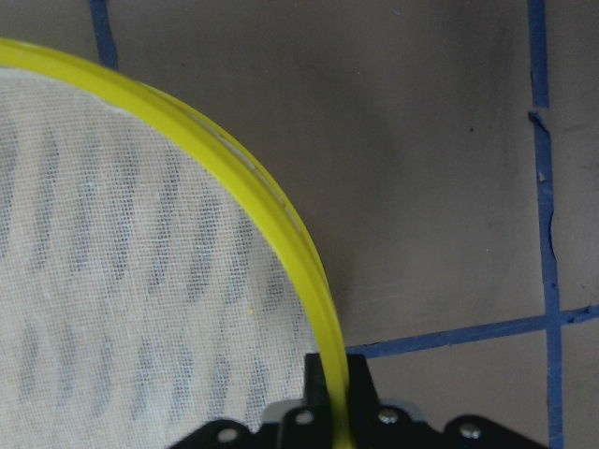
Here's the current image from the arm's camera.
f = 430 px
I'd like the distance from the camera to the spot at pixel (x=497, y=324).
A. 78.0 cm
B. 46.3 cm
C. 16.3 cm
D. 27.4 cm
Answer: D.
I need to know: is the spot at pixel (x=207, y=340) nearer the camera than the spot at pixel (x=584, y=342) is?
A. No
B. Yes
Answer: B.
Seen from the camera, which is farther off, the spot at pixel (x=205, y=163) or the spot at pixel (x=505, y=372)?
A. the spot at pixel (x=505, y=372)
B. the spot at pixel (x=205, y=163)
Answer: A.
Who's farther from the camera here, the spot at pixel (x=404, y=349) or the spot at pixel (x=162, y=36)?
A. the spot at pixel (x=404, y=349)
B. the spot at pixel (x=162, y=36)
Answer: A.
